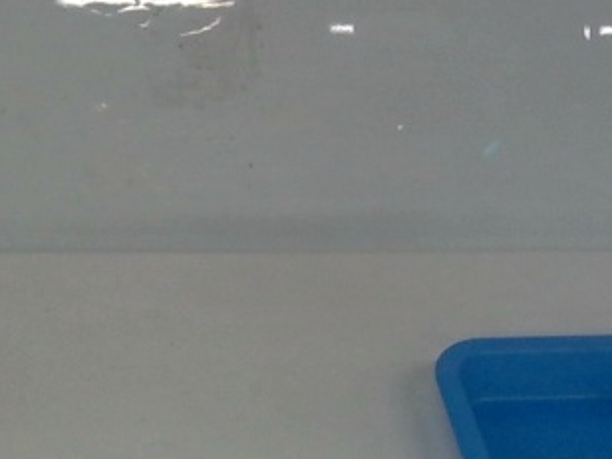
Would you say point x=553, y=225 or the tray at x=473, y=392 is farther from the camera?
point x=553, y=225
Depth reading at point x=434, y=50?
60.9 cm
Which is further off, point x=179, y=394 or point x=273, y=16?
point x=273, y=16
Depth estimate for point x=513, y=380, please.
47.9 cm
